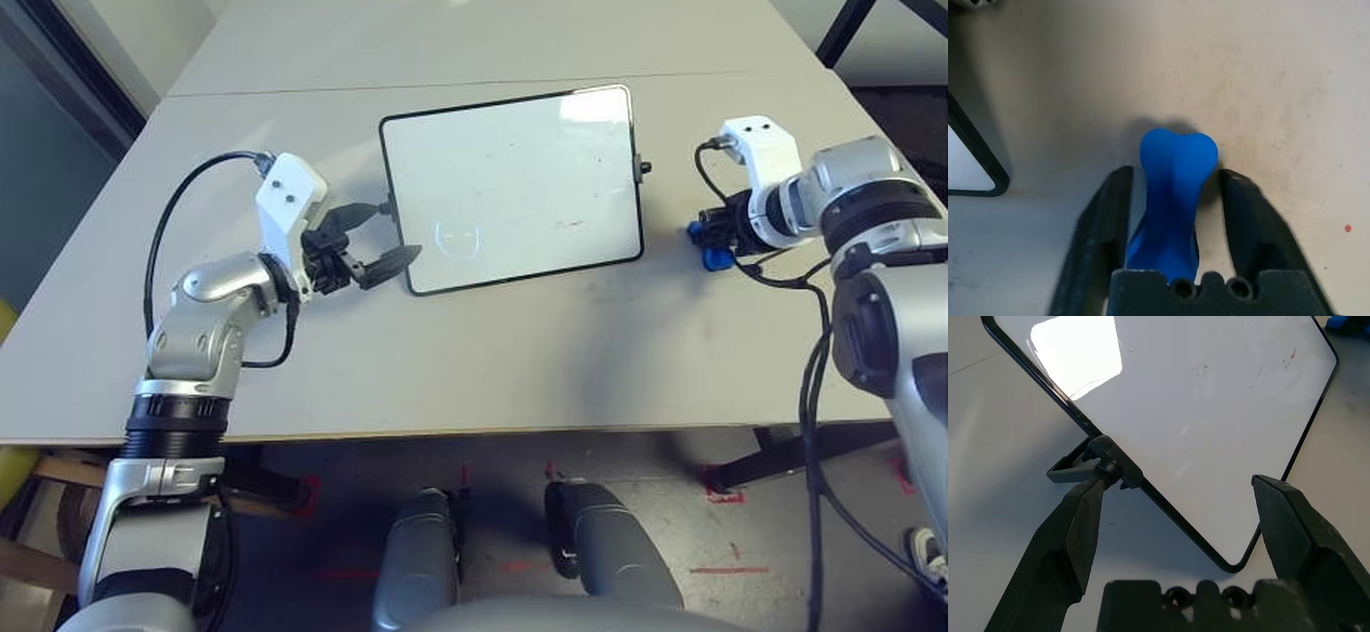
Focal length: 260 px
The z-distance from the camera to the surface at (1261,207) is 8.8 centimeters.
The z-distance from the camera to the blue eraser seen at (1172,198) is 10.8 centimeters.
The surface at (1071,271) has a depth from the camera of 6.3 centimeters.
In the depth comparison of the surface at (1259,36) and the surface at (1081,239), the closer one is the surface at (1081,239).
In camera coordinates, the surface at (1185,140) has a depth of 10.3 centimeters.
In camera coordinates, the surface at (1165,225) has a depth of 11.0 centimeters.
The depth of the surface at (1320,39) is 10.8 centimeters.
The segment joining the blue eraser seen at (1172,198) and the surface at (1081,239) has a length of 4.5 centimeters.
